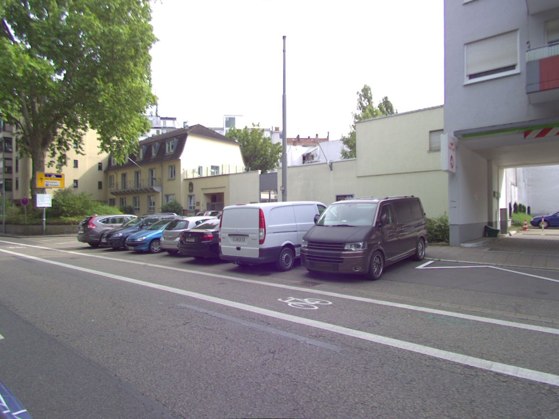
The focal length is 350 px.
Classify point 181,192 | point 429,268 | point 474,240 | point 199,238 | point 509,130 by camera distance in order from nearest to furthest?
point 429,268 → point 199,238 → point 509,130 → point 474,240 → point 181,192

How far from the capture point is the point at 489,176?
1709 cm

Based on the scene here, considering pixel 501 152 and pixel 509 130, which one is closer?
pixel 509 130

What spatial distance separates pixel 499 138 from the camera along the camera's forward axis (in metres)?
12.5

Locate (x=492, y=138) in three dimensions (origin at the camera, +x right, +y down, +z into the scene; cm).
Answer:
(741, -242, 1241)

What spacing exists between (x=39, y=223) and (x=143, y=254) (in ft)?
66.4

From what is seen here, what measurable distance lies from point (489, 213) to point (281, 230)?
12.6 m

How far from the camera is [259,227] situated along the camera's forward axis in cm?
896

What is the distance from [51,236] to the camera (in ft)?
90.1

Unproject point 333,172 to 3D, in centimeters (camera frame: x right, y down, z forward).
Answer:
(406, -270, 2650)

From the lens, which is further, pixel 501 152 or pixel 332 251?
pixel 501 152

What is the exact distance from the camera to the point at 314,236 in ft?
27.8

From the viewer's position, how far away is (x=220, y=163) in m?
43.4

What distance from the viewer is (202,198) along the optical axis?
37.0 metres

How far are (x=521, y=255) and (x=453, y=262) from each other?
2.30m

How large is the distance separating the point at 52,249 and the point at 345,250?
15714mm

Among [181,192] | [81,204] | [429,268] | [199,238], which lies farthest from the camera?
[181,192]

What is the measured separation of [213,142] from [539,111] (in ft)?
117

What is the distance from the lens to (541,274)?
798 cm

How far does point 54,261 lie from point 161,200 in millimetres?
29751

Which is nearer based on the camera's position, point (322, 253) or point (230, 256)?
point (322, 253)

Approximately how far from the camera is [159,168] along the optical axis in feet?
135

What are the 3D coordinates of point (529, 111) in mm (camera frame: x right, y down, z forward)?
(7947, -3031, 11385)
